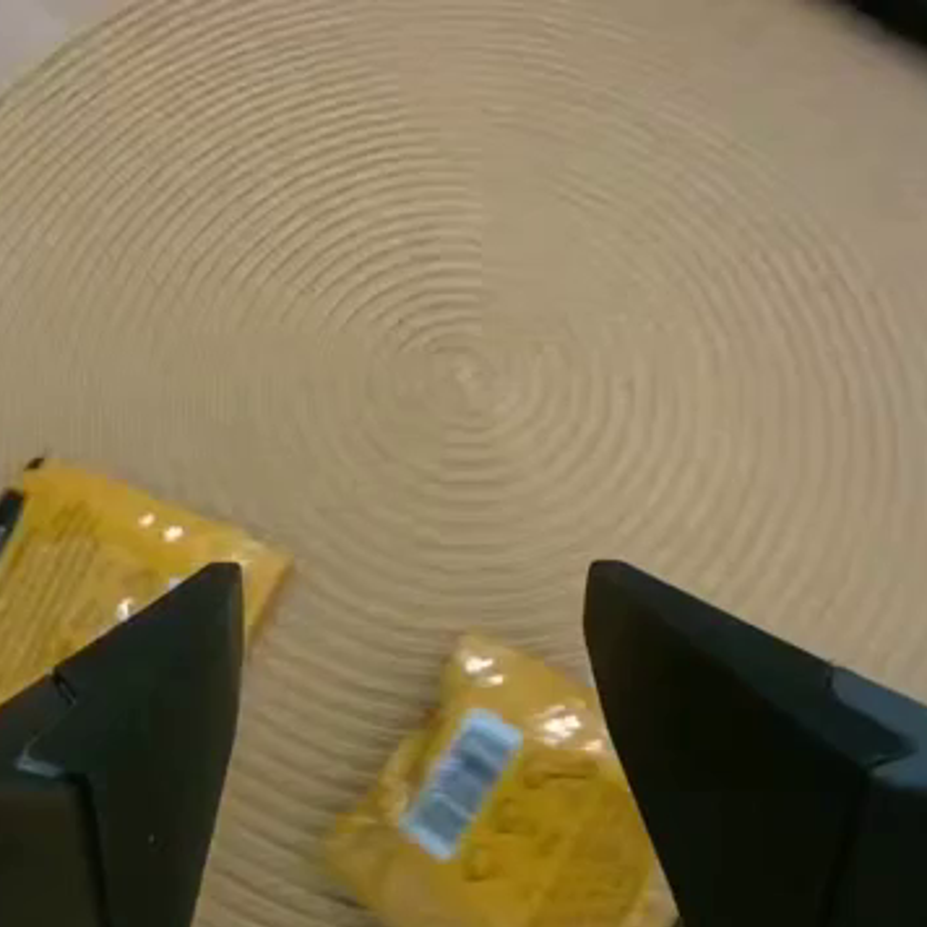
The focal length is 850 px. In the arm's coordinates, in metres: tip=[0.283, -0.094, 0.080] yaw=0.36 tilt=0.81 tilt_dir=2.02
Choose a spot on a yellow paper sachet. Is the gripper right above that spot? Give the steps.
Yellow paper sachet: pixel (87, 545)
Spot straight below the gripper: (436, 716)
Gap right in the picture ≈ -0.082 m
Gap up in the picture ≈ 0.040 m
Picture right, in the arm's axes = (cos(yaw), sin(yaw)) = (cos(0.36), sin(0.36)) = (0.936, 0.352)
Picture up, in the arm's axes = (-sin(yaw), cos(yaw)) = (-0.352, 0.936)
Move = gap right × picture right + gap up × picture up = -0.082 × (0.936, 0.352) + 0.040 × (-0.352, 0.936) = (-0.091, 0.009) m
Goal = tip + move = (0.283, -0.094) + (-0.091, 0.009) = (0.192, -0.085) m
Distance to move = √((-0.091)² + 0.009²) = 0.091 m
Lined up (within 0.02 m)? 0.091 ≥ 0.02, so no
